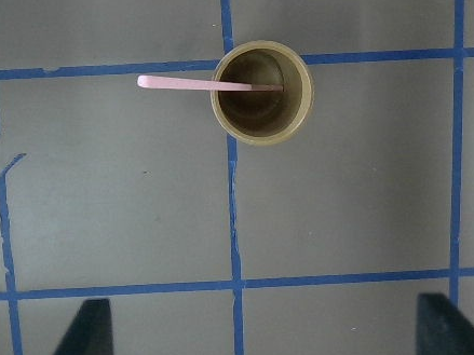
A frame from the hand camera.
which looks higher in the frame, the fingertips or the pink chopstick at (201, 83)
the pink chopstick at (201, 83)
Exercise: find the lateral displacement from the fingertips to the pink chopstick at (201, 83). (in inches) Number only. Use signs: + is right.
-1.1
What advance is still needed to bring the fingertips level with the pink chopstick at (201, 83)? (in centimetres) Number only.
21.5
